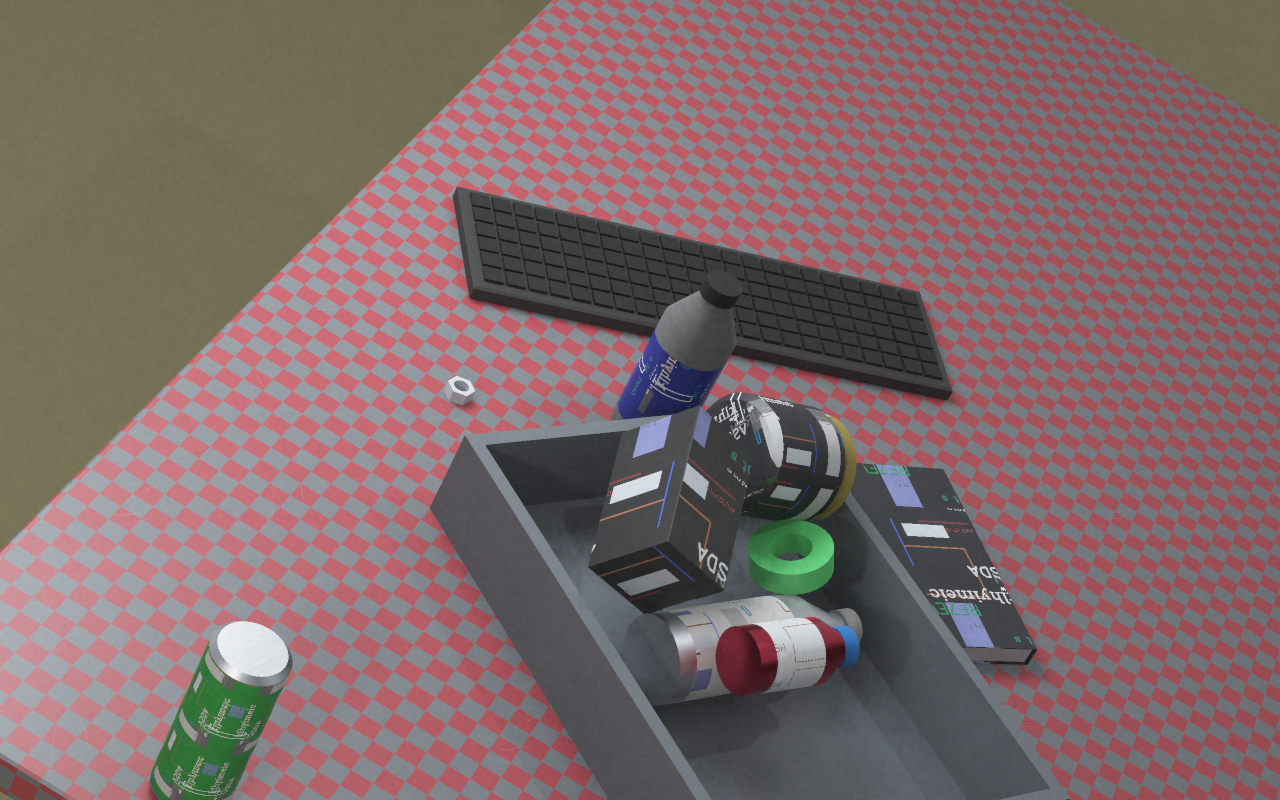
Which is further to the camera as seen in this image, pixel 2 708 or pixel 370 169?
pixel 370 169

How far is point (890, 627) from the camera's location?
2.268 m

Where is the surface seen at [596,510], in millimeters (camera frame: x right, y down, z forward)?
(-33, 83, 2293)

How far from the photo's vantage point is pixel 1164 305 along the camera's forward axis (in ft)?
9.329

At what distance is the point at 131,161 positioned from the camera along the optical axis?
12.880ft

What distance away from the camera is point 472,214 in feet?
8.181

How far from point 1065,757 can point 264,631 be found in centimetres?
70.9

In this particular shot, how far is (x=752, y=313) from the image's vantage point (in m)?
2.540

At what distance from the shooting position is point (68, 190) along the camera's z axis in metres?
3.832

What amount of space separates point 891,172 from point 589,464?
2.214 ft

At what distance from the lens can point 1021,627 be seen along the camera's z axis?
2.365 metres

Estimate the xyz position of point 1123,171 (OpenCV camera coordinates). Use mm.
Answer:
(476, -225, 3002)

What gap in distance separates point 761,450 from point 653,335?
0.591 feet

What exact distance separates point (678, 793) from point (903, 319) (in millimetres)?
722

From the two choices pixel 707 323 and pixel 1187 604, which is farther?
pixel 1187 604

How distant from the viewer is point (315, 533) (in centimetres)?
215.8

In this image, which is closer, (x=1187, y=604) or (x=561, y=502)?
(x=561, y=502)
